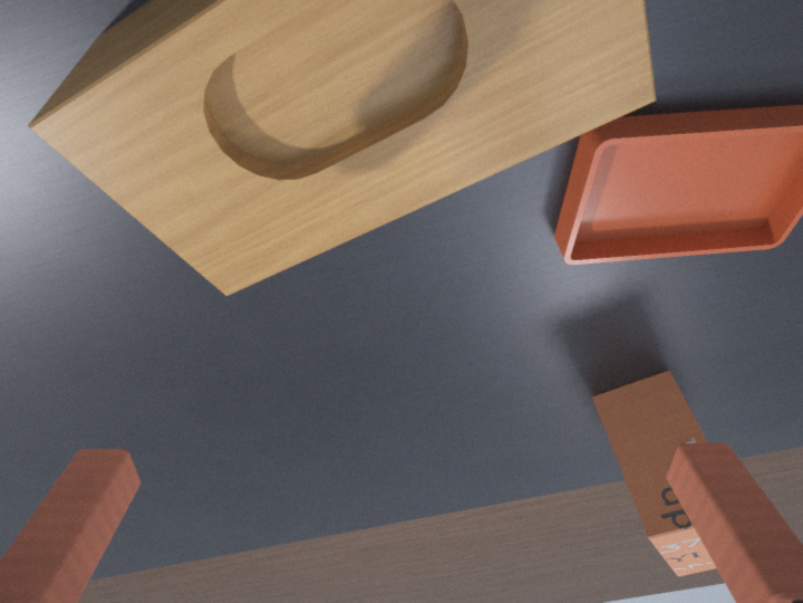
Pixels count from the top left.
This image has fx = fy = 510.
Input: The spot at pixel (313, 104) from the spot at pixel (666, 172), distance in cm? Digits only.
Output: 11.8
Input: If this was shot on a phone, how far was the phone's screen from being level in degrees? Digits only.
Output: 48
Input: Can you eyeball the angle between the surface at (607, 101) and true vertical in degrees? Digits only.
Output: 90
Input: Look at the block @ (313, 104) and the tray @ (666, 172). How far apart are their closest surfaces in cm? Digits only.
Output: 2.8
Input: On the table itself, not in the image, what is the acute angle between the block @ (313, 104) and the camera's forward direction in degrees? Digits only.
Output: 68
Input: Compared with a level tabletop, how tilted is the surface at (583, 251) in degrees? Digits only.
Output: 90
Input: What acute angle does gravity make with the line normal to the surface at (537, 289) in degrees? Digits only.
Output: 0
